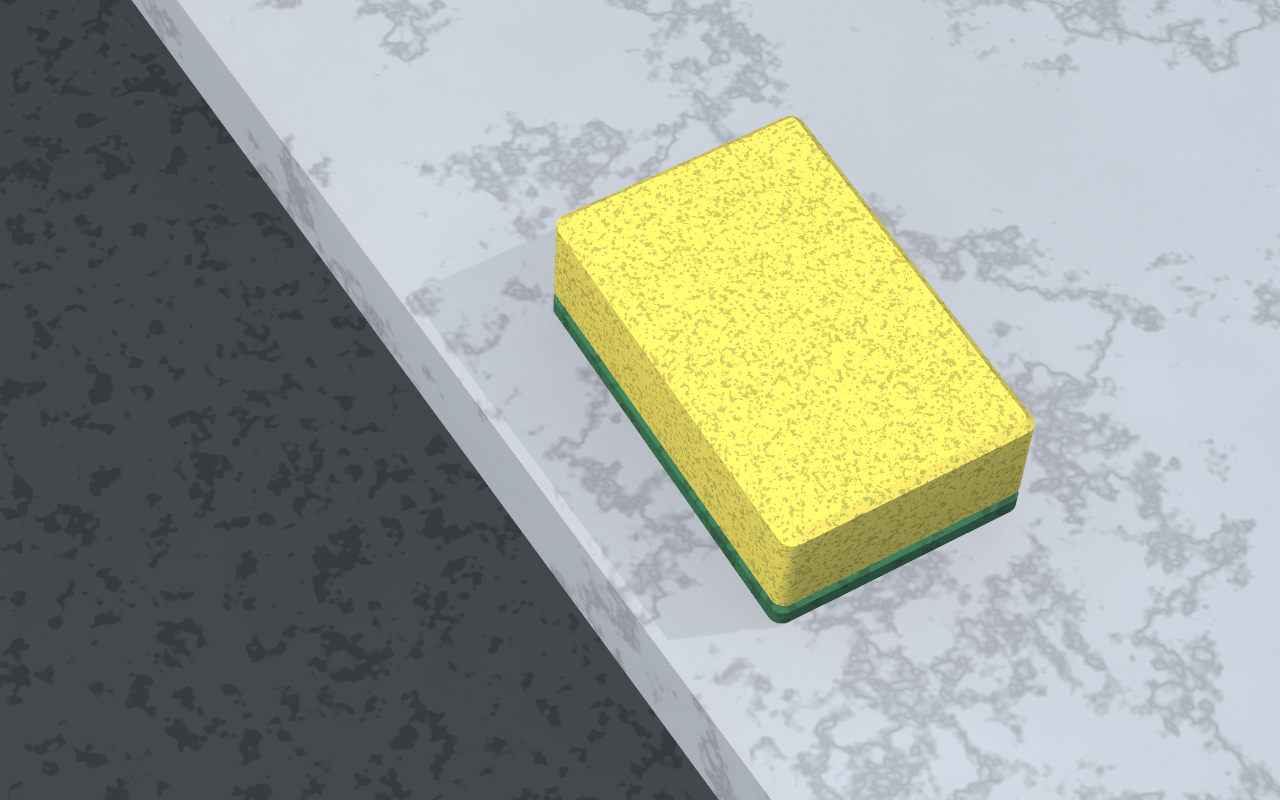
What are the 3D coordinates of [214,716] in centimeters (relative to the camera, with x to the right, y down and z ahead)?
(-19.5, 14.5, 162.5)

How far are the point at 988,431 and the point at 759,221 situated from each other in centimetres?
6.9

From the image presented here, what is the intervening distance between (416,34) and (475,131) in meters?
0.031

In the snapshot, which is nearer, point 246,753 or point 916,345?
point 916,345

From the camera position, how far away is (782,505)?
70.5cm

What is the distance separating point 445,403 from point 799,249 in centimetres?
9.0

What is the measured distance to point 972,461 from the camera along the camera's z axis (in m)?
0.716

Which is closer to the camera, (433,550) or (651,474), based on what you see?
(651,474)

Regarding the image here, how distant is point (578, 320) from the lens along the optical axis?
757 millimetres

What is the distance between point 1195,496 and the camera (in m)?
0.750

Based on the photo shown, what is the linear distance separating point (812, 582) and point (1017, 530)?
5.1 centimetres

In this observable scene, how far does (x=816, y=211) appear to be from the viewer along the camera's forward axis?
74.7 centimetres

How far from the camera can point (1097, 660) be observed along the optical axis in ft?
2.382

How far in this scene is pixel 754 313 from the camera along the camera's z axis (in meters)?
0.732

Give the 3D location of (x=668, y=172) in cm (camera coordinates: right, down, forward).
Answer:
(0.6, -4.8, 75.2)

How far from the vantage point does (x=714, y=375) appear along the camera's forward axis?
0.722 m

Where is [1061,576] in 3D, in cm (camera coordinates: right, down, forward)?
(8.8, 3.7, 73.7)

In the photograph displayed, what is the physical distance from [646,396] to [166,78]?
1.139 m

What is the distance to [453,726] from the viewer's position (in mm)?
1627

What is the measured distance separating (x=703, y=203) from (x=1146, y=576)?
121mm

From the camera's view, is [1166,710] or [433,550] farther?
[433,550]
